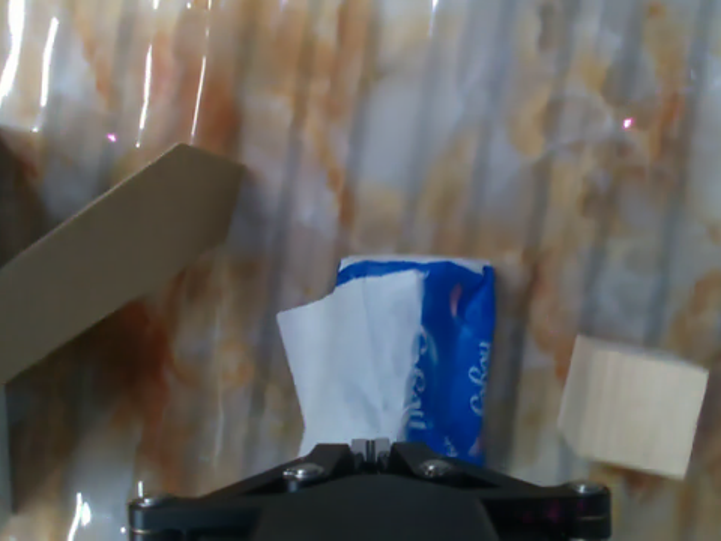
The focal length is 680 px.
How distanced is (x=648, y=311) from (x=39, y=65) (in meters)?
0.42

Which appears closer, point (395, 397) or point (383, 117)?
point (395, 397)

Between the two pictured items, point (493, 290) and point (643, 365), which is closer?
point (643, 365)

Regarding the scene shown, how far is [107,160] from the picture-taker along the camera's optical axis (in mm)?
447

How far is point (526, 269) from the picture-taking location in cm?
42.5

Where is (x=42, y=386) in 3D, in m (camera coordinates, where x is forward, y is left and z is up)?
(0.458, 0.209, -0.077)

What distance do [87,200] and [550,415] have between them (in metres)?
0.33

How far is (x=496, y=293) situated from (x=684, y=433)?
0.431ft

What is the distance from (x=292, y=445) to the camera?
44.5 centimetres

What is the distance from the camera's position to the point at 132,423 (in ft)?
1.49

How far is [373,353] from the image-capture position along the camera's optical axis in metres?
0.38

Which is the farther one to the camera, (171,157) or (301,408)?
(301,408)

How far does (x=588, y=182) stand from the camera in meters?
0.42

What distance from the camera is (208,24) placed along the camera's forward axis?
1.436 ft

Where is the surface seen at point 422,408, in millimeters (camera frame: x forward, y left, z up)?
(381, -35, -77)

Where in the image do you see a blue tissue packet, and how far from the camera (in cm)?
(415, 353), 37.8 cm

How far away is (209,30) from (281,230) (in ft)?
0.44

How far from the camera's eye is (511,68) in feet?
1.38
